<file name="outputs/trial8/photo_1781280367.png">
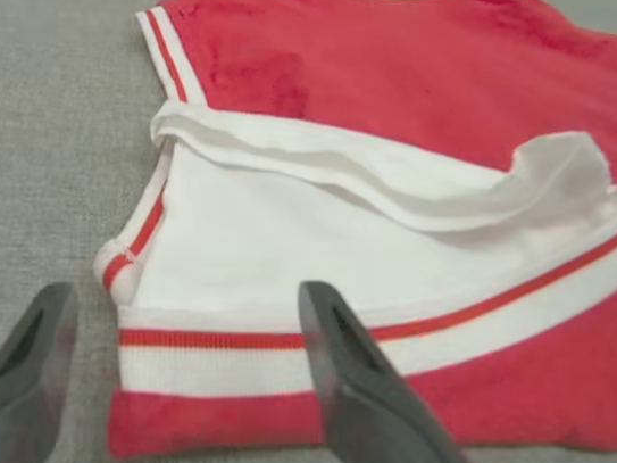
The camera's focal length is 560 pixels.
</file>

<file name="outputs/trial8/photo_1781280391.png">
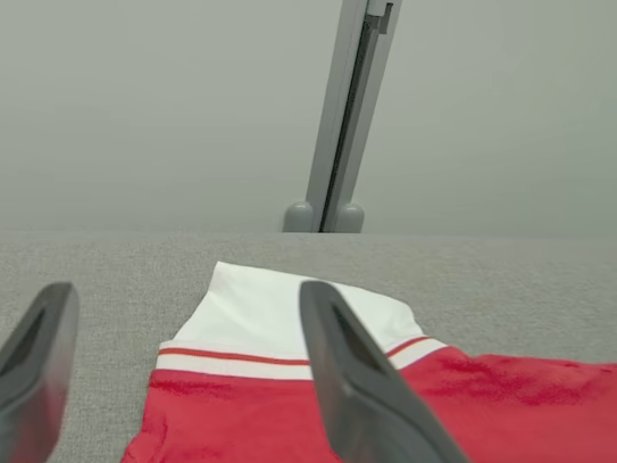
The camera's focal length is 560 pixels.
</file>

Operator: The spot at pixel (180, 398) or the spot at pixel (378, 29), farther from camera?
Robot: The spot at pixel (378, 29), I'd say.
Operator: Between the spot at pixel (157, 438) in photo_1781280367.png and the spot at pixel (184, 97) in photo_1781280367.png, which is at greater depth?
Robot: The spot at pixel (184, 97) in photo_1781280367.png.
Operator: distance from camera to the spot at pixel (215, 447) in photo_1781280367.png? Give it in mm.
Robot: 127 millimeters from the camera.
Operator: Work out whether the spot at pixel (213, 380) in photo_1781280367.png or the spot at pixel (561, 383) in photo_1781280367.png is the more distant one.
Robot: Farther: the spot at pixel (561, 383) in photo_1781280367.png
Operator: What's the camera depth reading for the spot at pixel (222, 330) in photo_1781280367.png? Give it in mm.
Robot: Somewhere near 134 millimeters.
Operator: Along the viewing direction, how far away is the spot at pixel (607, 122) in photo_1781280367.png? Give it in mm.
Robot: About 270 millimeters from the camera.
